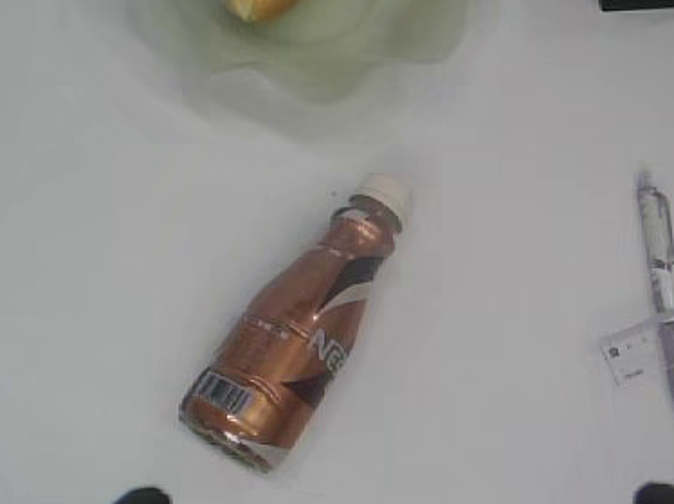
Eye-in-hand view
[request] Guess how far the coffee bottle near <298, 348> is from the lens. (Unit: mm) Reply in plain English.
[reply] The distance from the camera to the coffee bottle near <298, 348> is 420 millimeters.
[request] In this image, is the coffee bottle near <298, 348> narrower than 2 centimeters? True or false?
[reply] false
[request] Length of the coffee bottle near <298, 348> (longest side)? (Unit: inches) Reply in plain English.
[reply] Along its longest axis, the coffee bottle near <298, 348> measures 6.3 inches.
